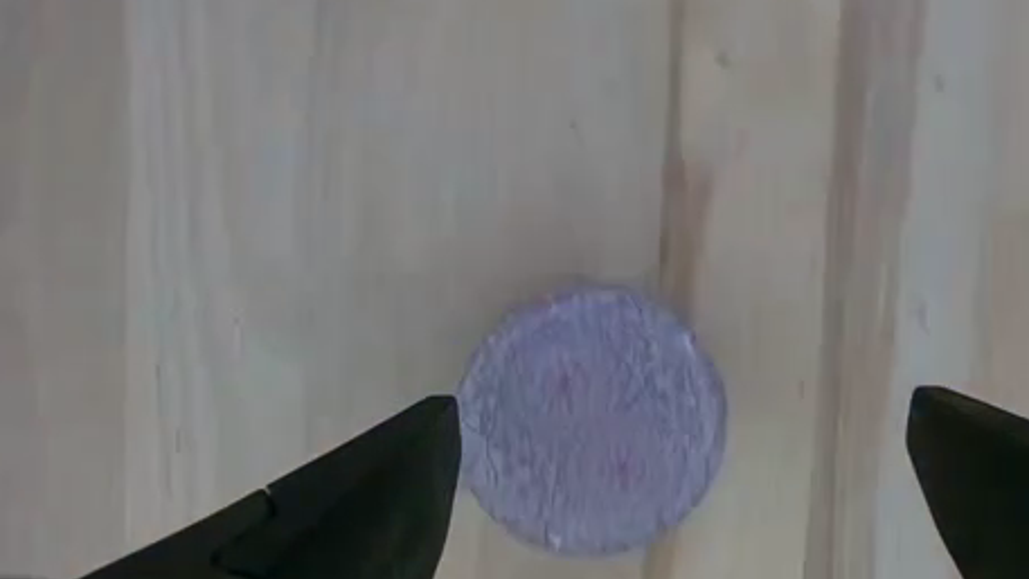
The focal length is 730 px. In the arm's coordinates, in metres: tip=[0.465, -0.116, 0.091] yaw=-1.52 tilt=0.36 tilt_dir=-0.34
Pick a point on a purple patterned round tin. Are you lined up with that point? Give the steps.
Purple patterned round tin: pixel (593, 395)
Spot straight below the gripper: (625, 372)
Gap right in the picture ≈ -0.007 m
Gap up in the picture ≈ -0.006 m
Picture right, in the arm's axes = (cos(yaw), sin(yaw)) = (cos(-1.52), sin(-1.52)) = (0.051, -0.999)
Picture up, in the arm's axes = (-sin(yaw), cos(yaw)) = (0.999, 0.051)
Move = gap right · picture right + gap up · picture up = -0.007 · (0.051, -0.999) + (-0.006) · (0.999, 0.051) = (-0.006, 0.007) m
Goal = tip + move = (0.465, -0.116) + (-0.006, 0.007) = (0.459, -0.109) m
Distance to move = √((-0.006)² + 0.007²) = 0.009 m
Lined up (within 0.02 m)? 0.009 < 0.02, so yes
